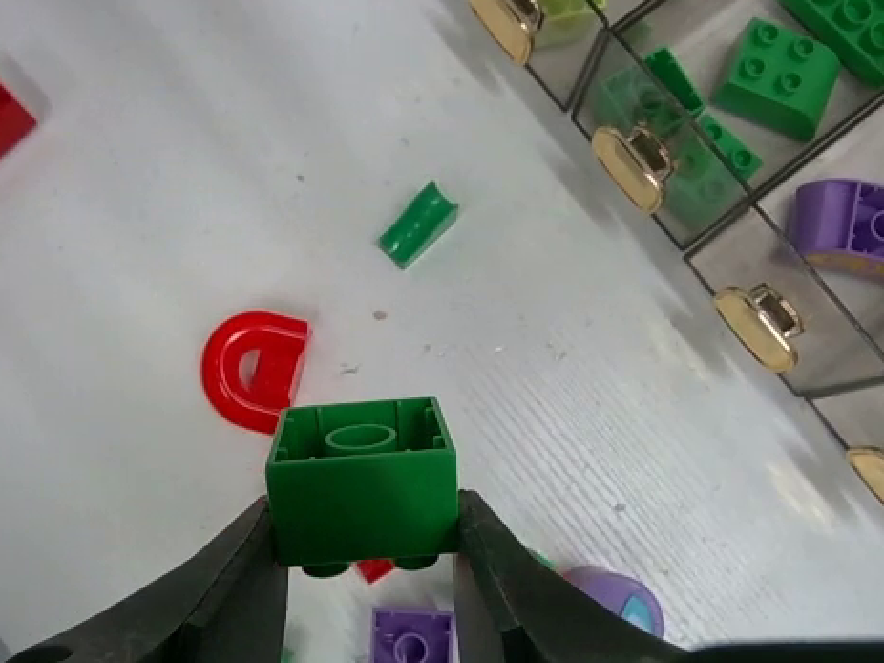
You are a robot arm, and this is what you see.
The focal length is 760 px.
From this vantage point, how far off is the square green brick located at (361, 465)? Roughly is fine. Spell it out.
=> thirteen centimetres
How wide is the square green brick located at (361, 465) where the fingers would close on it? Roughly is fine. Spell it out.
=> three centimetres
